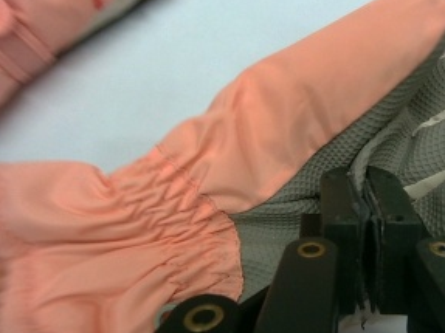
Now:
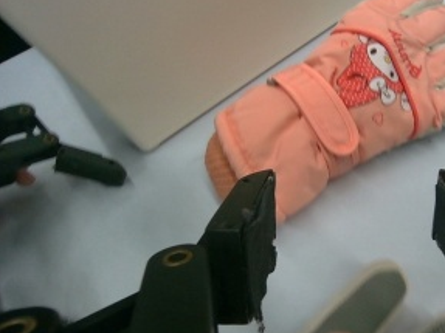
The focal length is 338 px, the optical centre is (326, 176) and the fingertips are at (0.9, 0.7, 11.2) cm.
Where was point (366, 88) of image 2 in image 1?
out of view
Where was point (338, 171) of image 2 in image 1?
[26, 70]
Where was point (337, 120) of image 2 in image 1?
out of view
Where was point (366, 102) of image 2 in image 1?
out of view
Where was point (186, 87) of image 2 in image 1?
out of view
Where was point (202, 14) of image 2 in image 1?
out of view
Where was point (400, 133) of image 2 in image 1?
[77, 3]
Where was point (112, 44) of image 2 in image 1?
out of view
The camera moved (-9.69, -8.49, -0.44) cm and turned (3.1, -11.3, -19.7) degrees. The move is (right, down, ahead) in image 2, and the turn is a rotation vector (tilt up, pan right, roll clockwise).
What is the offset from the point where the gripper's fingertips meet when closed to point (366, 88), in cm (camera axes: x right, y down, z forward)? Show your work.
Match in image 1: out of view, so can't triangulate
Depth by eye ≈ 19.4 cm
Right of the camera = (x - centre x) · depth / focal length = (366 - 326) · 19.4 / 338 = 2.3 cm
Down from the camera = (y - centre y) · depth / focal length = (88 - 176) · 19.4 / 338 = -5.1 cm
Offset = (right, down, depth) - fingertips = (2.3, -5.1, 19.4) - (0.9, 0.7, 11.2) = (1.4, -5.8, 8.2) cm
Between the fingers? no
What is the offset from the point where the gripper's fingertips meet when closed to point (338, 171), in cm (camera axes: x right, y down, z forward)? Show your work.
Match in image 1: (26, 70)
Lens distortion: small
Without the rotation = (26, 70) rotated by (-3.1, 11.3, 19.7) degrees = (172, 30)
Disparity in x = 172 - 338 = -166 px
Pixels from centre = 172 - 326 = -154 px
Depth = (focal length · move right - pixels from centre · move ahead) / disparity = (338 · (-9.69) - (-154) · (-0.44)) / (-166) = (-3275.22 - 67.76) / (-166) = -3342.98 / (-166) = 20.1 cm
Right of the camera = (x - centre x) · depth / focal length = (338 - 326) · 20.1 / 338 = 0.7 cm
Down from the camera = (y - centre y) · depth / focal length = (171 - 176) · 20.1 / 338 = -0.3 cm
Offset = (right, down, depth) - fingertips = (0.7, -0.3, 20.1) - (0.9, 0.7, 11.2) = (-0.2, -1.0, 8.9) cm
Between the fingers? no
